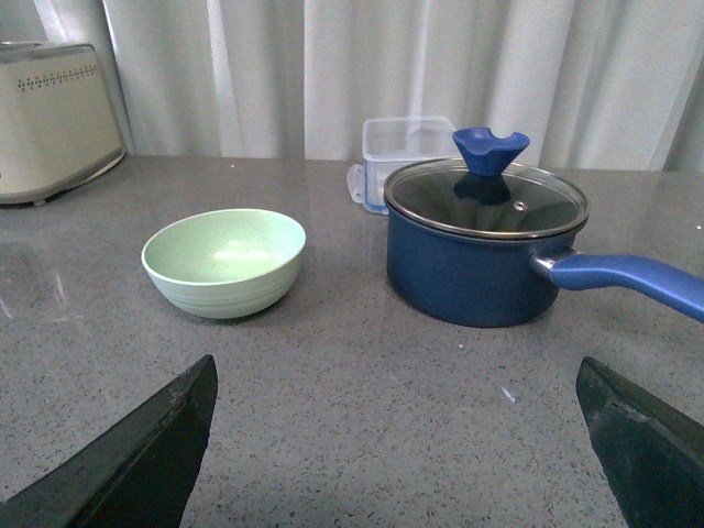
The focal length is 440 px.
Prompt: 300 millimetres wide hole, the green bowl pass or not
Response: yep

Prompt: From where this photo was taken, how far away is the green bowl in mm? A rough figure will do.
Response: Roughly 419 millimetres from the viewpoint.

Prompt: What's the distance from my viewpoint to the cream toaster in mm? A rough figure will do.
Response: About 589 millimetres from the camera.

